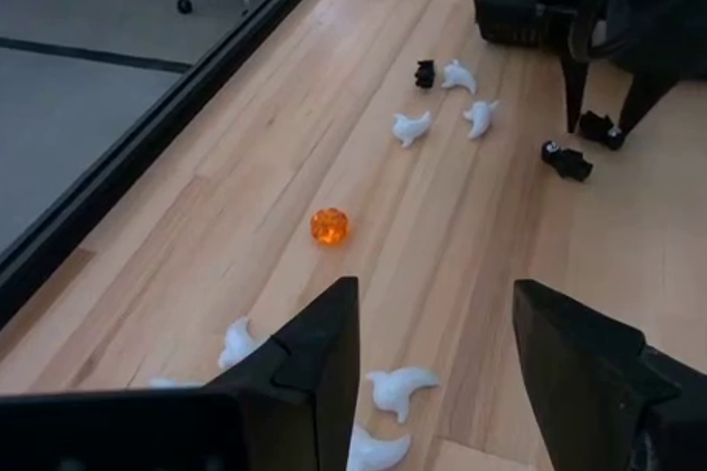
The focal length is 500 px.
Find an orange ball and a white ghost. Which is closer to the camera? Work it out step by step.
Orange ball: pixel (327, 222), depth ≈ 30.0 cm
White ghost: pixel (397, 383), depth ≈ 23.7 cm
Comparison: 23.7 < 30.0
Closer: white ghost
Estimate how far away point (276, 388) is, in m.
0.061
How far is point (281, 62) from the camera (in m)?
0.436
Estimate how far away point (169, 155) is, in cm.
36.7
